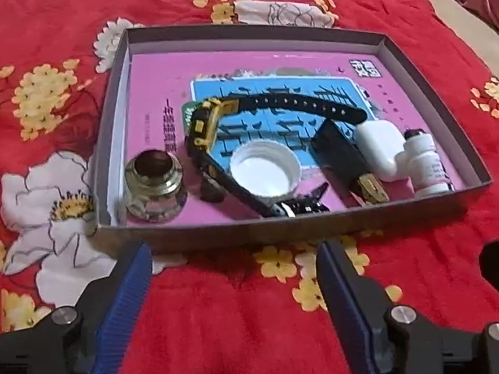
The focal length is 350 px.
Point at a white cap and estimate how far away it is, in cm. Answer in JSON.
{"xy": [265, 166], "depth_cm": 24.8}
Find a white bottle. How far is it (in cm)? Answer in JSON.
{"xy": [426, 164], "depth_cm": 22.4}
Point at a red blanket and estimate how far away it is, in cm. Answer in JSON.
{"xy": [240, 327], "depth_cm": 18.4}
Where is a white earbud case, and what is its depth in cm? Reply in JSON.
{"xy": [380, 149], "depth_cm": 25.6}
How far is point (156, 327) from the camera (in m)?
0.17
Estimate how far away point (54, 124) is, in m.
0.27
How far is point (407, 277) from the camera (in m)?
0.21
